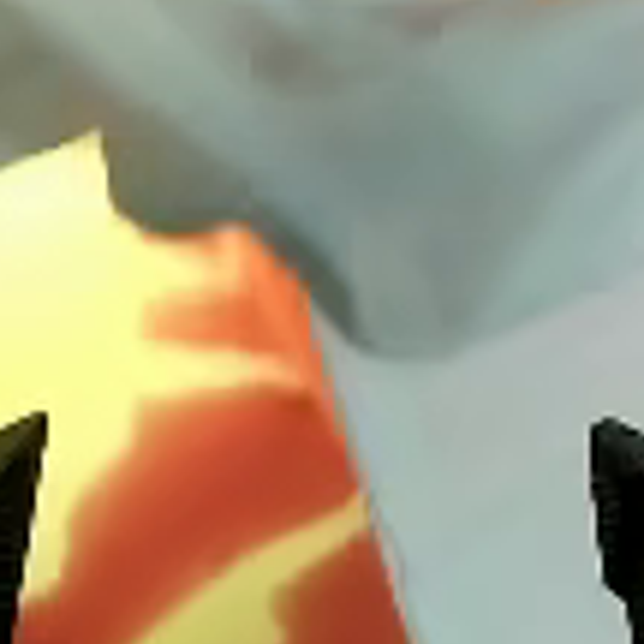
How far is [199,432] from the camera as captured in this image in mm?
342

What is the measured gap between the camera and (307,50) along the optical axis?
1.035ft

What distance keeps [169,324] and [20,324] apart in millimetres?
35

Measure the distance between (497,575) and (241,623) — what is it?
0.234 ft

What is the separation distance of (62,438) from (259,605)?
0.074 metres

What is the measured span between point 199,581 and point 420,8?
14.9cm

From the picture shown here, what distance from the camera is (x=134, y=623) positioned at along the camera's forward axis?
0.352m

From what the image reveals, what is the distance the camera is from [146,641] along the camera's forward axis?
0.355 meters

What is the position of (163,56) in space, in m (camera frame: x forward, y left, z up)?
(0.298, 0.033, 0.056)

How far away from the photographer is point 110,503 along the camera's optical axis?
1.108ft

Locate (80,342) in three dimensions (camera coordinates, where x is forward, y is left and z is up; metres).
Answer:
(0.320, 0.054, -0.005)

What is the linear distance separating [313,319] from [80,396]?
0.191 feet

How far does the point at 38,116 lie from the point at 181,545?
114 millimetres

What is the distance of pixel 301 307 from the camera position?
34.1cm

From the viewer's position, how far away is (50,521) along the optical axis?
0.332m

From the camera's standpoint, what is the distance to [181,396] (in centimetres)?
33.6

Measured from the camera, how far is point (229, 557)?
1.174 feet

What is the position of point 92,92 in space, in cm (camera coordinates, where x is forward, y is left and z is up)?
(29.6, 4.8, 4.8)
